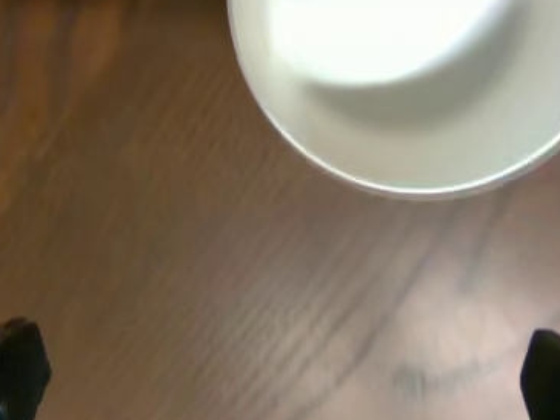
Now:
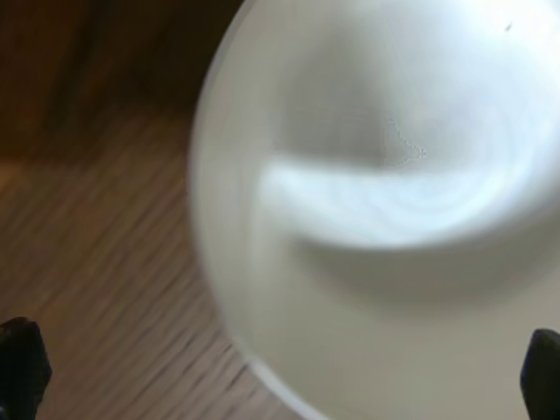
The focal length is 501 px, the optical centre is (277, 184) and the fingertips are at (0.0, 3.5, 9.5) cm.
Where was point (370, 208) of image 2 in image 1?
[364, 53]
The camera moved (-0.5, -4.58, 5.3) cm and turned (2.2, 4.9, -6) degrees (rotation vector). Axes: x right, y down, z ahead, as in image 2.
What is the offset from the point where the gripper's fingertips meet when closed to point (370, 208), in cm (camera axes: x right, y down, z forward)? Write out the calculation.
Match in image 1: (364, 53)
Lens distortion: small
With the camera's turn undone = (364, 53) rotated by (-2.2, -4.9, 6) degrees = (332, 82)
Shift in y = 82 - 208 = -126 px
Pixels from centre = 82 - 184 = -102 px
Depth = (focal length · move down - pixels from centre · move ahead) / shift = (501 · (-4.58) - (-102) · 5.3) / (-126) = (-2294.58 - (-540.6)) / (-126) = -1753.98 / (-126) = 13.9 cm
Right of the camera = (x - centre x) · depth / focal length = (370 - 277) · 13.9 / 501 = 2.6 cm
Down from the camera = (y - centre y) · depth / focal length = (208 - 184) · 13.9 / 501 = 0.7 cm
Offset = (right, down, depth) - fingertips = (2.6, 0.7, 13.9) - (0.0, 3.5, 9.5) = (2.6, -2.8, 4.4) cm
Is that point where the fingertips would close? no
